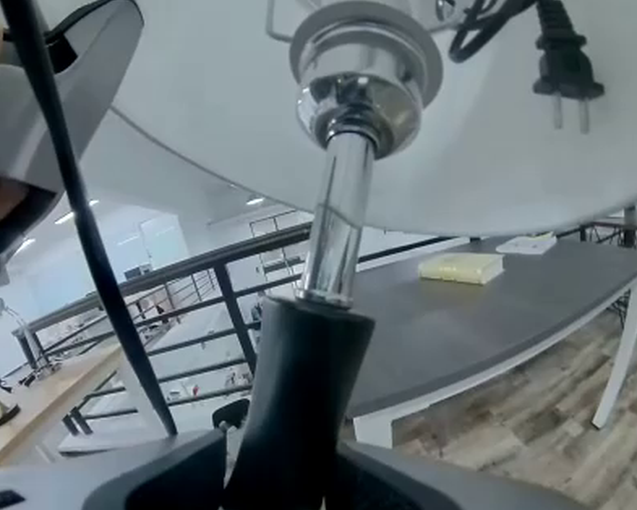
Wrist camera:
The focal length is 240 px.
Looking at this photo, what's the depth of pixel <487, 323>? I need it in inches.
17.0 in
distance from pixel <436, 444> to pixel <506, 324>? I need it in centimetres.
83.8 cm
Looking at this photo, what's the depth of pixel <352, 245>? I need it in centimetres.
8.3 cm
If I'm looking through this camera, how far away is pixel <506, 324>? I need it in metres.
0.407 m
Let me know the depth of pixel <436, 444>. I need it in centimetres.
84.5 cm
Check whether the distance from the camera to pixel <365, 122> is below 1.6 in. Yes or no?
no
